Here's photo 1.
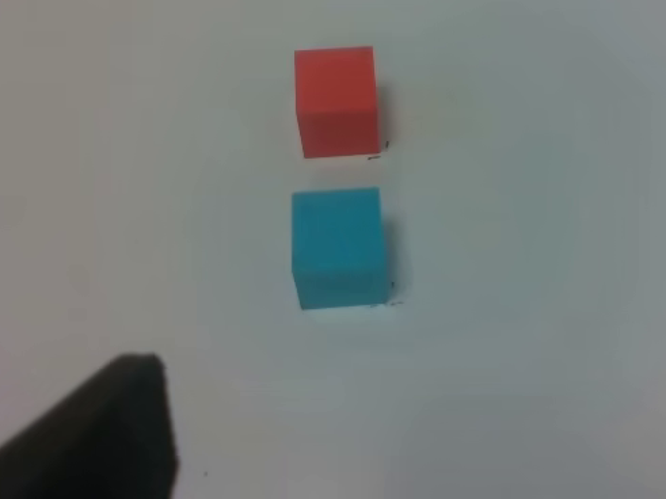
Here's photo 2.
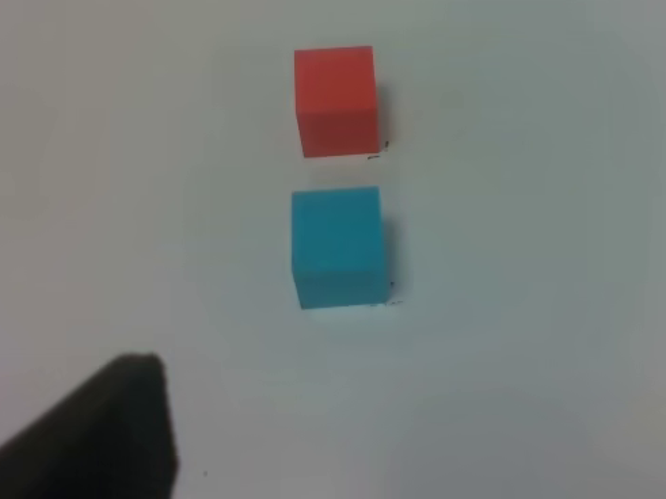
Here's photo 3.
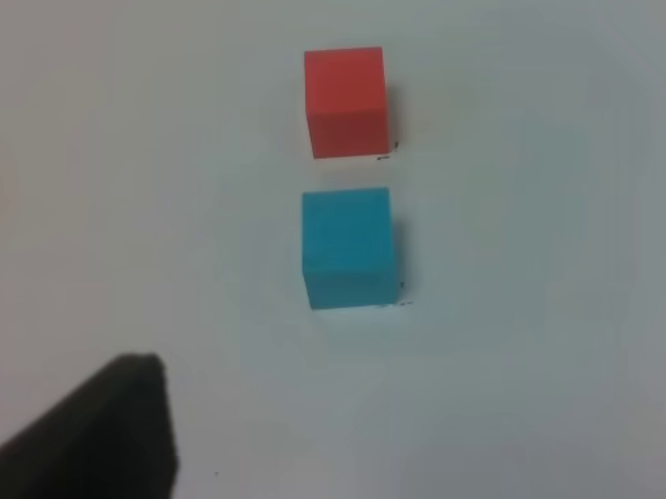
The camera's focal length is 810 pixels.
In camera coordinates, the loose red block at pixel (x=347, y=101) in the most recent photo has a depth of 15.8 inches.
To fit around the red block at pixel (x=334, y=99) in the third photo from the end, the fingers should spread 1.6 inches.
